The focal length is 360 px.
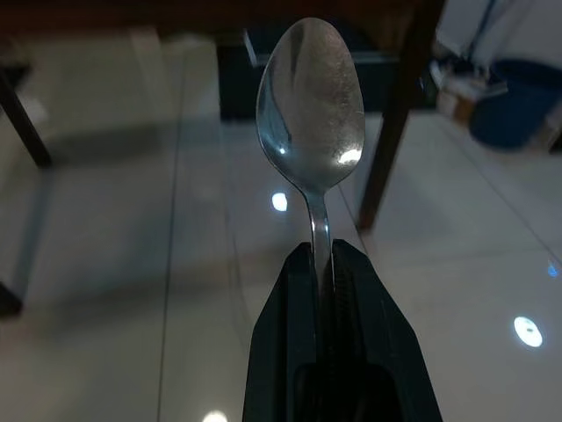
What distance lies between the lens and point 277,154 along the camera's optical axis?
12.3 centimetres

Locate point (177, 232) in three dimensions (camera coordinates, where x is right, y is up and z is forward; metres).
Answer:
(-0.297, -0.074, 1.009)

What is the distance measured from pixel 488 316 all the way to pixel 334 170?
0.903 m

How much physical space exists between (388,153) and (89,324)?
0.802 meters

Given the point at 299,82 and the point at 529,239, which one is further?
the point at 529,239

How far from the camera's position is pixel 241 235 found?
1.004 metres

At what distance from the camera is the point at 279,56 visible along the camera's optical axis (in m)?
0.128

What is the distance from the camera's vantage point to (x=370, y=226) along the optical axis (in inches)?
39.32

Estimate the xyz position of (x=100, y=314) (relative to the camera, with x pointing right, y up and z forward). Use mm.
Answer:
(-436, -258, 848)

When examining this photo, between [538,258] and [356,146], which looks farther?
[538,258]

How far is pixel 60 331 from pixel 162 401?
1.013 feet

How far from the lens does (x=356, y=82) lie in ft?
0.438

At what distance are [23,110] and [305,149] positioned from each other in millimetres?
1307

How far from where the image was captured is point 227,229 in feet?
3.344

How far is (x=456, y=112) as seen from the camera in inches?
58.30

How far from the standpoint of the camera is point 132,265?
930mm

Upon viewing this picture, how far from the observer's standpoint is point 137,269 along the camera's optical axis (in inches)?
36.36

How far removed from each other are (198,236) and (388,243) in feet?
1.745

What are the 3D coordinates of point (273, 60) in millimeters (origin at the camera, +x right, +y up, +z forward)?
(-3, 53, 129)

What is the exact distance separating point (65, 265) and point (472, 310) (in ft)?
3.399

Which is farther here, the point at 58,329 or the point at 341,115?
the point at 58,329
